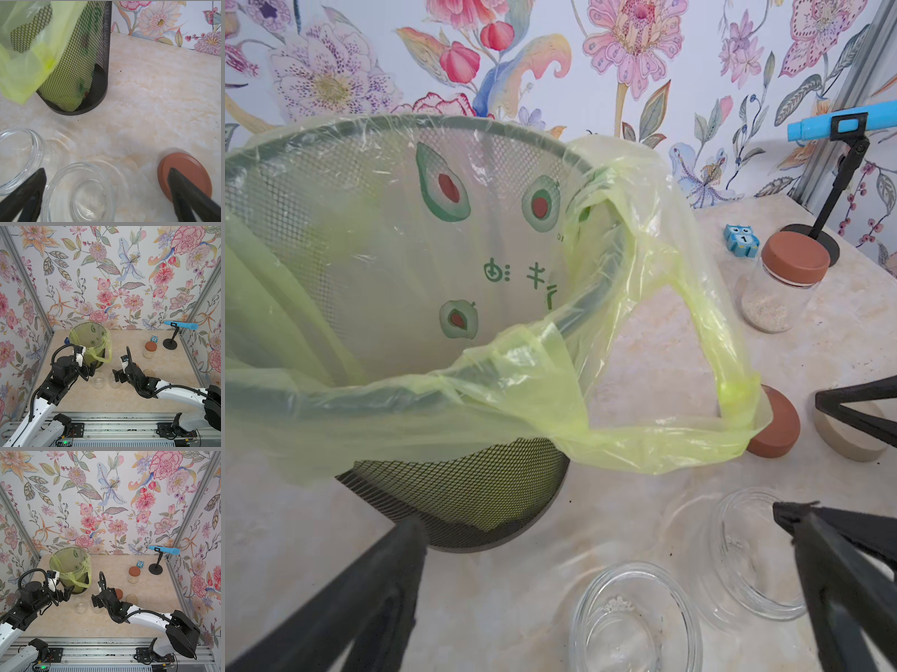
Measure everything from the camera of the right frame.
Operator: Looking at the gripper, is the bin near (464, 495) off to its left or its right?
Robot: Left.
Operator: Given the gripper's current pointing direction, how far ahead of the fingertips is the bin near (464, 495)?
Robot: 11.6 cm.
